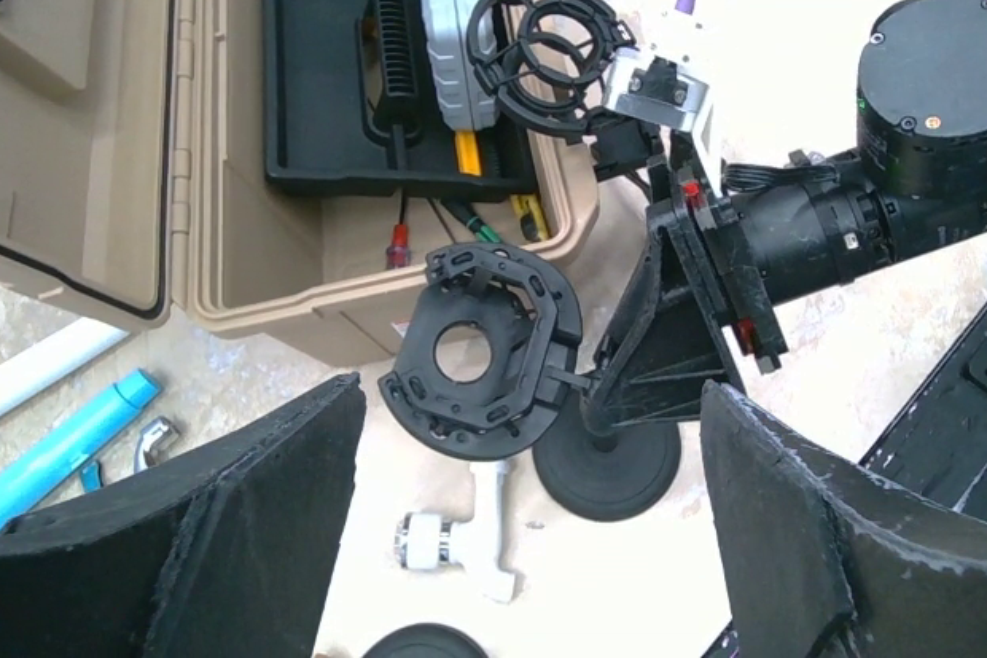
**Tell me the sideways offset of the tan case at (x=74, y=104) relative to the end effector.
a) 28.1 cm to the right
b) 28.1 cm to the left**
b)

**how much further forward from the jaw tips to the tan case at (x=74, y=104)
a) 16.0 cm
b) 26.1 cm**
b)

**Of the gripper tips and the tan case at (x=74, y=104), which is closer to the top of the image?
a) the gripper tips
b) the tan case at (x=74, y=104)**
b)

